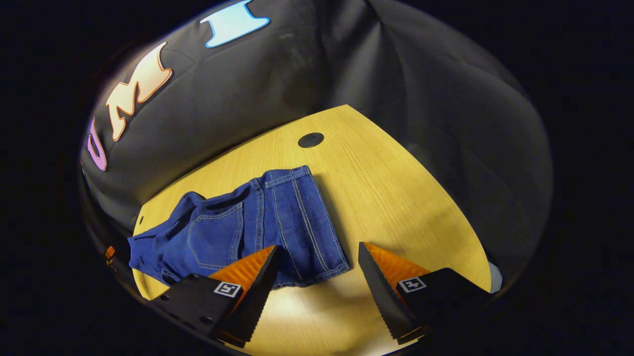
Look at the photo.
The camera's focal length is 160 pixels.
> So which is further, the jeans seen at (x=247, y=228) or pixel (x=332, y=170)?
pixel (x=332, y=170)
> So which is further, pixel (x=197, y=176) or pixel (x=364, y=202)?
pixel (x=197, y=176)
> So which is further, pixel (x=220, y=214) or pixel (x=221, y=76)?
pixel (x=221, y=76)
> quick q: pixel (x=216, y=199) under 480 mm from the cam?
yes
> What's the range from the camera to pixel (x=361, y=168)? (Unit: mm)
233 mm
